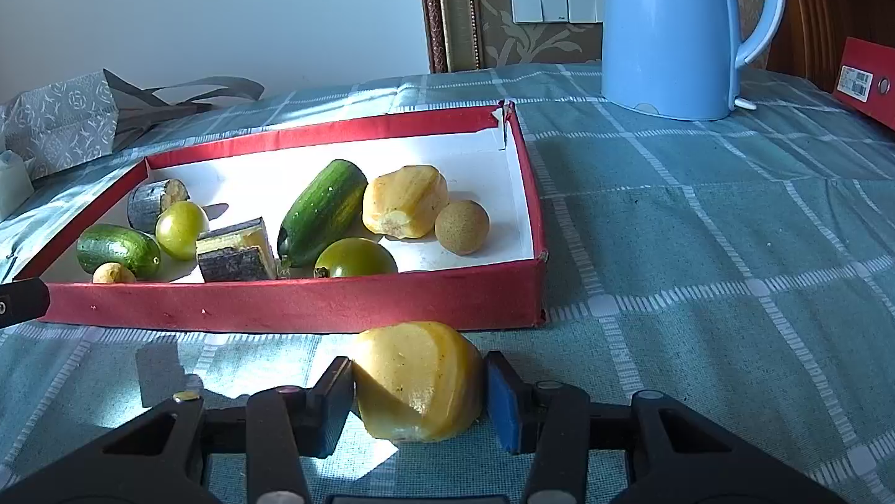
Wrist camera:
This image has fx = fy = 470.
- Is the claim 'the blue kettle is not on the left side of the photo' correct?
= yes
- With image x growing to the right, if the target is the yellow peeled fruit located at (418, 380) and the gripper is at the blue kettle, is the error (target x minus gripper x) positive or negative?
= negative
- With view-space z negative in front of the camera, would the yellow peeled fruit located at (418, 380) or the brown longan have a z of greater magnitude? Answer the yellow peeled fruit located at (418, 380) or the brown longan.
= the brown longan
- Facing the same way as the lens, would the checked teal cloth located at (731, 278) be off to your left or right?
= right
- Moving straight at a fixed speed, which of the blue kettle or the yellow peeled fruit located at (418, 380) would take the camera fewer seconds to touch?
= the yellow peeled fruit
